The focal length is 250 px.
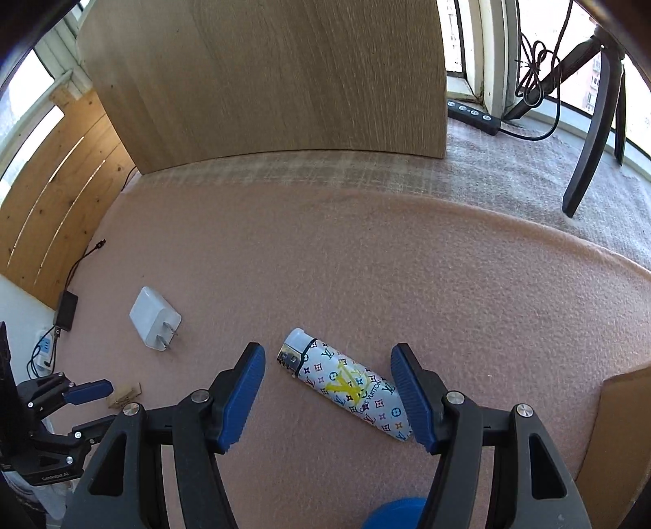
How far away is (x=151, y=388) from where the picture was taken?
0.518 feet

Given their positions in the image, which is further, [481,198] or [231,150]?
[231,150]

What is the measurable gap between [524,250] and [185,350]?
0.801 feet

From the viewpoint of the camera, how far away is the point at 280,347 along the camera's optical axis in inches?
5.64

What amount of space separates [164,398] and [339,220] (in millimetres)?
190

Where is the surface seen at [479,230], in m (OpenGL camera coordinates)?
(0.097, 0.033, -0.136)

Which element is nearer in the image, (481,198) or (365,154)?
(481,198)

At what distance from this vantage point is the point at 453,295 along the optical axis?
0.13 metres

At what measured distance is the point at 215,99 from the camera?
198 millimetres

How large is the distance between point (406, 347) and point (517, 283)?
8.1 centimetres

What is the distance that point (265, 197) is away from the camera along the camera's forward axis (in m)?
0.21

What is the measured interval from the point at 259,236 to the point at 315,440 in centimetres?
14.7

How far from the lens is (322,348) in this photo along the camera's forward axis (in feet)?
0.41

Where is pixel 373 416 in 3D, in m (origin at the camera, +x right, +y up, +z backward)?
(0.022, -0.062, -0.104)

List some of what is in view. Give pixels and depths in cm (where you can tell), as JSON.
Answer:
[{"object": "tripod", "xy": [601, 122]}, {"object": "patterned lighter", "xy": [346, 383], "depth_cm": 11.3}, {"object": "cardboard box", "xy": [618, 431]}]

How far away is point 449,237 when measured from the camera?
14.1 cm

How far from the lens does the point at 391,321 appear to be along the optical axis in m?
0.13

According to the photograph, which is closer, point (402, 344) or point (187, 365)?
point (402, 344)
